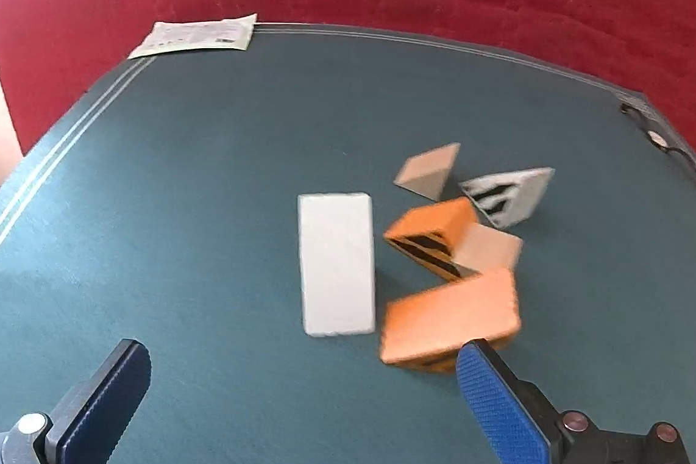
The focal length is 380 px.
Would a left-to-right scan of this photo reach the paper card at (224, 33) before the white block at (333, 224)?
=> yes
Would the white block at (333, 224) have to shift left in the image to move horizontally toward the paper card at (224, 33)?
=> yes
